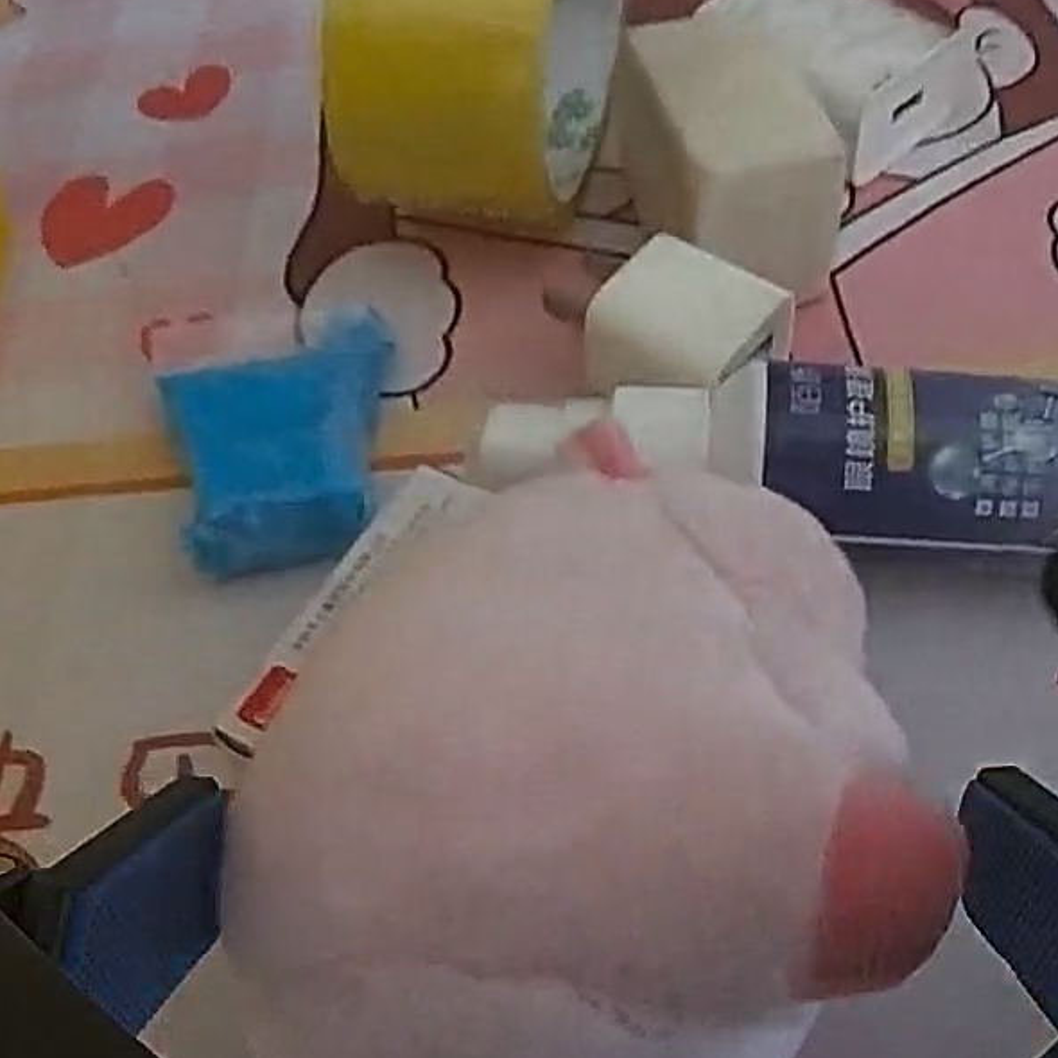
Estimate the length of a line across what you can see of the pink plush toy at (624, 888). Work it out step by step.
Real span ~ 6.0 cm
Endpoints: (342, 619), (795, 1051)
Span in pixels = sqrt((795 - 342)**2 + (1051 - 619)**2) = 626 px
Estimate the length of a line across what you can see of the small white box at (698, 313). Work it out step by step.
Real span ~ 3.7 cm
Endpoints: (589, 313), (791, 313)
Span in pixels = 791 - 589 = 202 px
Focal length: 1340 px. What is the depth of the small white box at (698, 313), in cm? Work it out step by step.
Depth = focal length * real span / span in pixels = 1340 * 3.7 / 202 = 24.5 cm
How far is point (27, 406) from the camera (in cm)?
26.0
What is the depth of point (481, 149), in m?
0.247
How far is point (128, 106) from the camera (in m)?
0.324
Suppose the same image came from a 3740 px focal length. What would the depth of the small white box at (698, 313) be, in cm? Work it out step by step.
Depth = focal length * real span / span in pixels = 3740 * 3.7 / 202 = 68.5 cm
